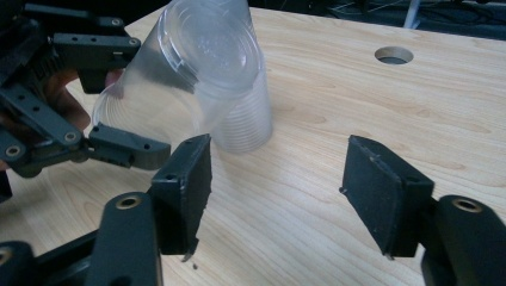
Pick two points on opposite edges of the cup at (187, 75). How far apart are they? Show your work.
True span ≈ 7.4 cm
Edge pixels: (143, 135), (231, 18)
Apparent span = √((231 − 143)² + (135 − 18)²) = 146 px
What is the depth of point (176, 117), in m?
0.126
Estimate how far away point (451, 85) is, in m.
0.307
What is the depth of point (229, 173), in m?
0.266
